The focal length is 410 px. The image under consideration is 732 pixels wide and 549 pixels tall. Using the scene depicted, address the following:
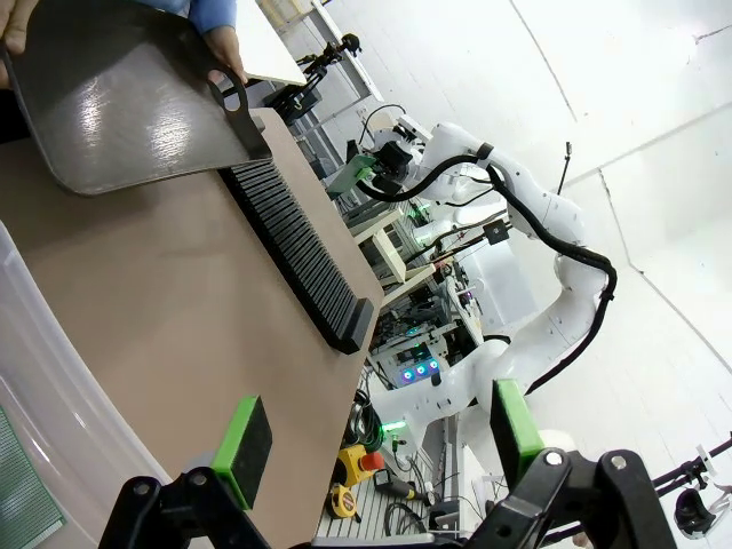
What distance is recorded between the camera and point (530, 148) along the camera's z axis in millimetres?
3980

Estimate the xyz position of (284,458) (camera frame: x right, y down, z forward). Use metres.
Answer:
(-0.106, 0.232, 0.503)

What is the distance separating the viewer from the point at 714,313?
2841 mm

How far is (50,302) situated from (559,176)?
15.126ft

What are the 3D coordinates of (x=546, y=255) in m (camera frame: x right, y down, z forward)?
(1.945, -0.271, 4.181)

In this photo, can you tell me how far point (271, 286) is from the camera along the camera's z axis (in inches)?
25.98

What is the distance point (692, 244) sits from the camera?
12.398 ft

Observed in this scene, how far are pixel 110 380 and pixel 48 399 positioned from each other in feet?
0.282

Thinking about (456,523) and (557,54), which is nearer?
(456,523)

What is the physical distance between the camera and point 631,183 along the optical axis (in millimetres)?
3924

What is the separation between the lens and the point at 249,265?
24.78 inches

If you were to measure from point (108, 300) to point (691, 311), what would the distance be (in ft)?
14.215

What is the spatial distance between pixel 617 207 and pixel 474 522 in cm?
419.5

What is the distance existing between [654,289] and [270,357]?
14.643ft

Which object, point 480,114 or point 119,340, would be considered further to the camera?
point 480,114

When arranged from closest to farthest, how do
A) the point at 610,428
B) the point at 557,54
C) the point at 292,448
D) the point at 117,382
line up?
the point at 117,382
the point at 292,448
the point at 610,428
the point at 557,54

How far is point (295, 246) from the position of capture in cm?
75.7

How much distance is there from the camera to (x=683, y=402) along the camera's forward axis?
243.9cm

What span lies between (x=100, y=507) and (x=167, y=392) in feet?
0.492

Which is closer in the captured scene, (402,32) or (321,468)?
(321,468)

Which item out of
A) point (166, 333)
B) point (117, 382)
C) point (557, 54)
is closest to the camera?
point (117, 382)

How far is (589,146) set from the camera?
3.860 meters

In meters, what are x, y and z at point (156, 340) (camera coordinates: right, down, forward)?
(-0.225, 0.064, 0.404)
